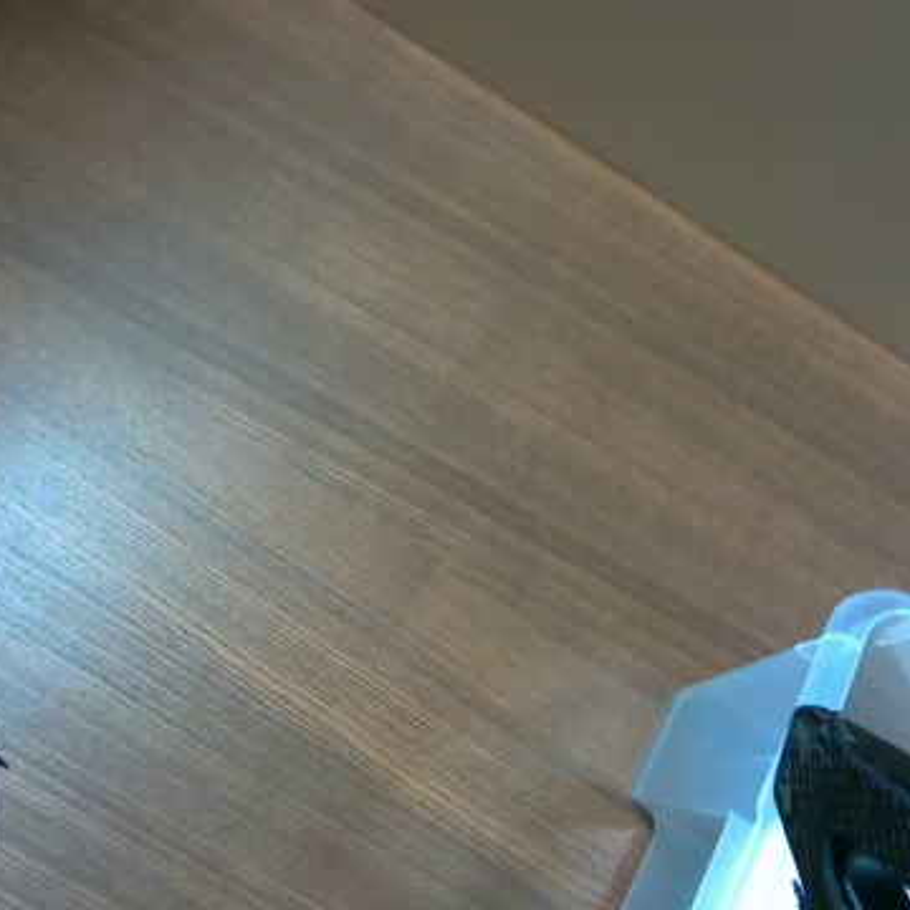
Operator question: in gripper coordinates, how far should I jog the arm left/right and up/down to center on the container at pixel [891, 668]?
Right by 7.4 inches, down by 5.3 inches.

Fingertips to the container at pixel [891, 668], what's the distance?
11.3 inches.

